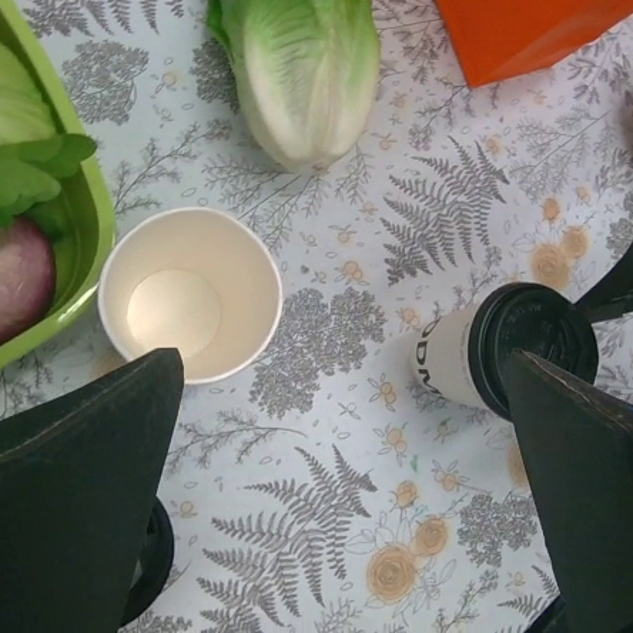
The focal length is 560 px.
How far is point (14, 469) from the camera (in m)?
0.08
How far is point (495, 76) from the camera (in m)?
0.49
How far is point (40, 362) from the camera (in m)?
0.34
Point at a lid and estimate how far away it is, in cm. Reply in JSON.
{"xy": [526, 318], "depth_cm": 34.1}
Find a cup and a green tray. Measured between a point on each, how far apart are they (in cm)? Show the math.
Cup: pixel (461, 354), depth ≈ 34.7 cm
Green tray: pixel (77, 220), depth ≈ 33.2 cm
Offset across the image ≈ 24.5 cm
Depth offset = 34.7 - 33.2 = 1.5 cm
Distance = √(offset across the image² + depth offset²) = √(24.5² + 1.5²) = 24.5 cm
